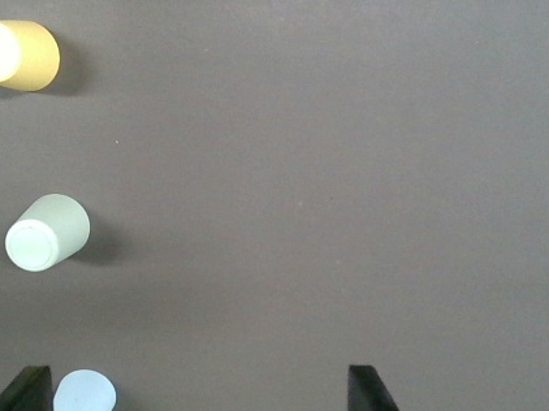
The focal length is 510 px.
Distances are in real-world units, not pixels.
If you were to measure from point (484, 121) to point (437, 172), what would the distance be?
0.07 m

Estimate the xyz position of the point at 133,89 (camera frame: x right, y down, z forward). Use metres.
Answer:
(-0.157, -0.130, 0.548)

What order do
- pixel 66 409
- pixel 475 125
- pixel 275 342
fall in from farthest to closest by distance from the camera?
pixel 275 342 > pixel 475 125 > pixel 66 409

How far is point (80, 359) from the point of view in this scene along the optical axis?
24.39 inches

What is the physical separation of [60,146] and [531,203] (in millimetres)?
554

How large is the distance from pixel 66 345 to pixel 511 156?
1.913 feet

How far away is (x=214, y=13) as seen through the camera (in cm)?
53.7

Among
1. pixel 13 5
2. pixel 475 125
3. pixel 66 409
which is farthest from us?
pixel 475 125

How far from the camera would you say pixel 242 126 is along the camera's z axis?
1.867 ft

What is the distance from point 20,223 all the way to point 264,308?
30.2 cm

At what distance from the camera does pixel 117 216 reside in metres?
0.58

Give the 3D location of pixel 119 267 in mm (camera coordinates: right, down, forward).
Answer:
(-189, 75, 596)

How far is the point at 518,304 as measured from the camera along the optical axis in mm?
653

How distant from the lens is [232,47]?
547 mm

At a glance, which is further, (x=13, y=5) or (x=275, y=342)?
(x=275, y=342)

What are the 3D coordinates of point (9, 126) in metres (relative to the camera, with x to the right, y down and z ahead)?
(-0.301, -0.090, 0.544)

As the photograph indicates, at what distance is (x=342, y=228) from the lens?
23.96 inches

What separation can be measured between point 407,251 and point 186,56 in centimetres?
34.5

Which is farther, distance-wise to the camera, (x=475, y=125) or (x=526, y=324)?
(x=526, y=324)

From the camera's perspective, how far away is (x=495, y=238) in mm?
629

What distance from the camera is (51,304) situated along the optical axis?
599 mm

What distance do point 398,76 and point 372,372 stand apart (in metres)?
0.48
